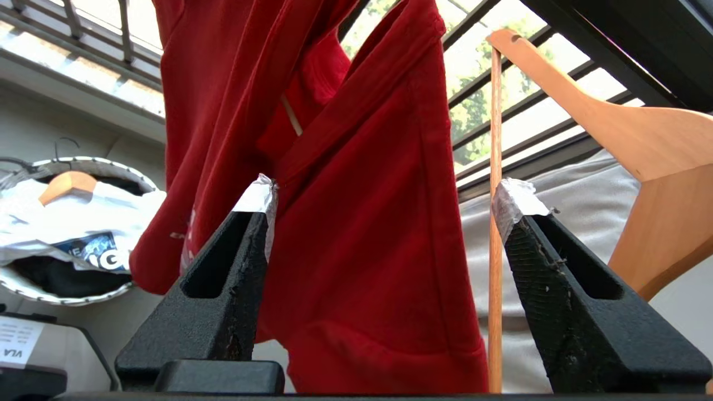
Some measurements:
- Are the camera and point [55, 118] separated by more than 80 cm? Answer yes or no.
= yes
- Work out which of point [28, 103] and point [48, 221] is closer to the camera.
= point [48, 221]
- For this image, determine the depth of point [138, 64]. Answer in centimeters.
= 94.5
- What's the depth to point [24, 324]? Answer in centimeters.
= 79.1
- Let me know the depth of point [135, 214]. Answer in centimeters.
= 84.3
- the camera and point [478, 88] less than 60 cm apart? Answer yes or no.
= no
